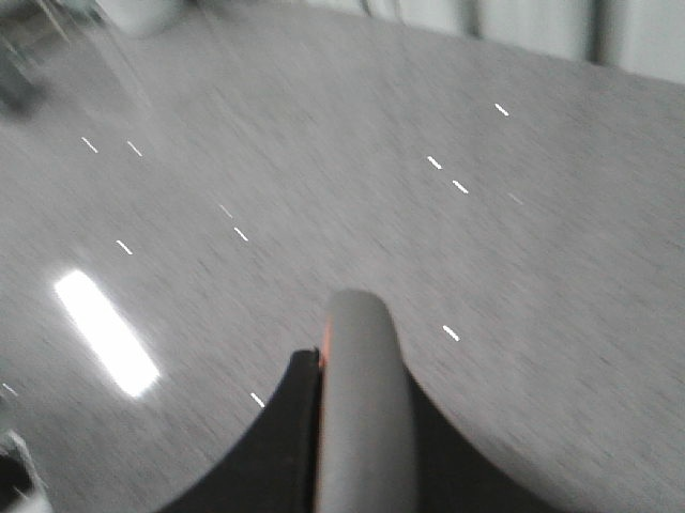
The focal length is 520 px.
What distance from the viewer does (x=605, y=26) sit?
0.519 m

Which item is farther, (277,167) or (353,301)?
(277,167)

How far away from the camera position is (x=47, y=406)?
0.452m

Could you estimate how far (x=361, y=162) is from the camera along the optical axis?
54.3 cm

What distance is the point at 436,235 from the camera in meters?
0.457

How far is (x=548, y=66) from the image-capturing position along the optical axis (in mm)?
559

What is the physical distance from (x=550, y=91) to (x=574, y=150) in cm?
9.0

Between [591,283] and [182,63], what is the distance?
0.672 m

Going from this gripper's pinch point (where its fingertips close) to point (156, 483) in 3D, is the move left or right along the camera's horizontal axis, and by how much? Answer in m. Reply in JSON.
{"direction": "left", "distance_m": 0.137}

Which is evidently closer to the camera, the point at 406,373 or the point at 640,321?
the point at 406,373

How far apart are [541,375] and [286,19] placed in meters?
0.663

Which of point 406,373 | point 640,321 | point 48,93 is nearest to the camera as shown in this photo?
point 406,373

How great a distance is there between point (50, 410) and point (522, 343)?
390mm

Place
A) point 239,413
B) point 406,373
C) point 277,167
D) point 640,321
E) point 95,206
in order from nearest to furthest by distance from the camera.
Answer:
point 406,373
point 640,321
point 239,413
point 277,167
point 95,206

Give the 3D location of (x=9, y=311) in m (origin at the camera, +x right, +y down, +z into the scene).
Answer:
(-0.348, 0.068, 0.545)

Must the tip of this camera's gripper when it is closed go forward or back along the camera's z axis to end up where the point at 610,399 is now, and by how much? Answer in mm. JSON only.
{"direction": "forward", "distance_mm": 220}

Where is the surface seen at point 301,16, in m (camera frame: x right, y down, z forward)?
(-0.069, -0.347, 0.798)

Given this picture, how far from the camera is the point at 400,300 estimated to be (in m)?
0.425

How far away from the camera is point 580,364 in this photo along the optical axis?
1.164 feet

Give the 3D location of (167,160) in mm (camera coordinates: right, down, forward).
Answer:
(-217, -103, 638)

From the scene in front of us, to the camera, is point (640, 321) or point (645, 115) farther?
point (645, 115)

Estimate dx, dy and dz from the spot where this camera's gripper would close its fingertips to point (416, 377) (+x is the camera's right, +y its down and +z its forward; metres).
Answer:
(0.050, 0.064, 0.263)

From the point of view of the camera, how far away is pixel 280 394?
0.091 meters

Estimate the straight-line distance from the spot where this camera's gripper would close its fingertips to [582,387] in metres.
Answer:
0.282

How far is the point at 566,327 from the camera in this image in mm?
374

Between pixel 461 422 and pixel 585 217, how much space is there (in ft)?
0.652

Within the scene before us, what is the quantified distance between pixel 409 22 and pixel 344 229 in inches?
14.04
